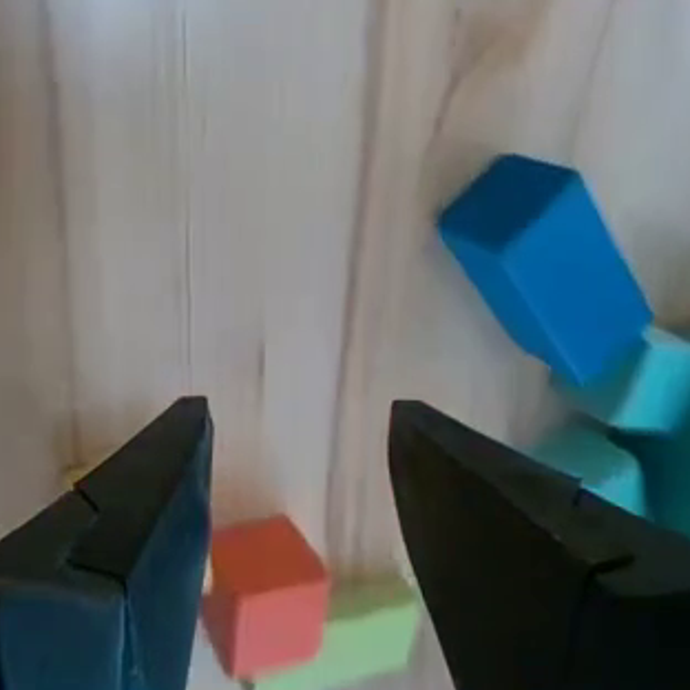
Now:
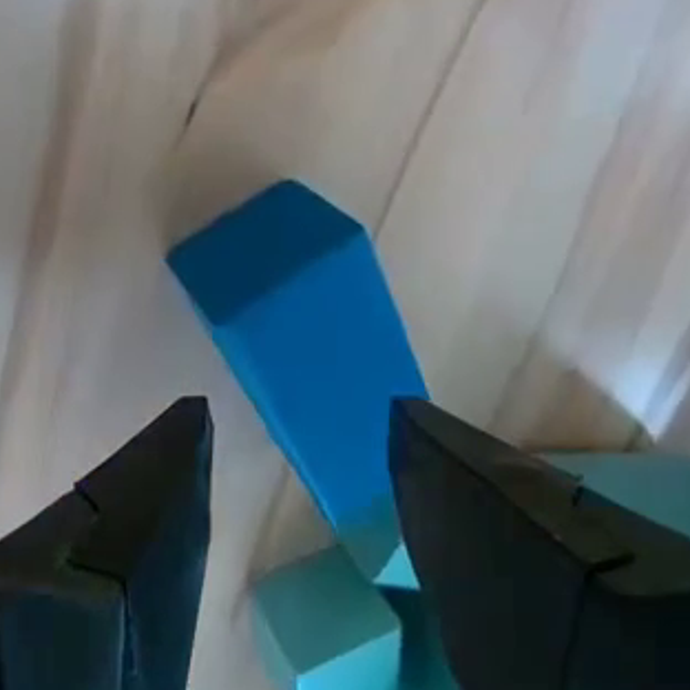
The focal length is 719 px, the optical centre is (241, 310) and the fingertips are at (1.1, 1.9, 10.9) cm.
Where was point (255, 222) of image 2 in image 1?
[495, 186]
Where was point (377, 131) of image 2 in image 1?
[556, 109]
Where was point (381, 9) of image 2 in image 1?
[548, 29]
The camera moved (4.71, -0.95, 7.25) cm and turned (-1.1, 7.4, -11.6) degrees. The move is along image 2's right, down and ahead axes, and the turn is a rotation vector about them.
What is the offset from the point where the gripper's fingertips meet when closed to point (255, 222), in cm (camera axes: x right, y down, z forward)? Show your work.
Match in image 1: (495, 186)
Lens distortion: small
With the camera's turn undone = (495, 186) rotated by (1.1, -7.4, 11.6) degrees = (416, 219)
Disparity in x = 416 - 255 = 161 px
Pixels from centre = 416 - 241 = 175 px
Depth = (focal length · move right - pixels from centre · move ahead) / disparity = (719 · 4.71 - 175 · 7.25) / 161 = (3386.49 - 1268.75) / 161 = 2117.74 / 161 = 13.2 cm
Right of the camera = (x - centre x) · depth / focal length = (255 - 241) · 13.2 / 719 = 0.3 cm
Down from the camera = (y - centre y) · depth / focal length = (222 - 310) · 13.2 / 719 = -1.6 cm
From the fingertips = (right, down, depth) - fingertips = (0.3, -1.6, 13.2) - (1.1, 1.9, 10.9) = (-0.8, -3.5, 2.3) cm
Would the fingertips close on that exact spot? no
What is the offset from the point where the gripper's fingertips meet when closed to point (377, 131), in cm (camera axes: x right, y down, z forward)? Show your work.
Match in image 1: (556, 109)
Lens distortion: small
With the camera's turn undone = (556, 109) rotated by (1.1, -7.4, 11.6) degrees = (486, 160)
Disparity in x = 486 - 377 = 109 px
Pixels from centre = 486 - 241 = 245 px
Depth = (focal length · move right - pixels from centre · move ahead) / disparity = (719 · 4.71 - 245 · 7.25) / 109 = (3386.49 - 1776.25) / 109 = 1610.24 / 109 = 14.8 cm
Right of the camera = (x - centre x) · depth / focal length = (377 - 241) · 14.8 / 719 = 2.8 cm
Down from the camera = (y - centre y) · depth / focal length = (131 - 310) · 14.8 / 719 = -3.7 cm
From the fingertips = (right, down, depth) - fingertips = (2.8, -3.7, 14.8) - (1.1, 1.9, 10.9) = (1.7, -5.6, 3.9) cm
Would the fingertips close on that exact spot? no
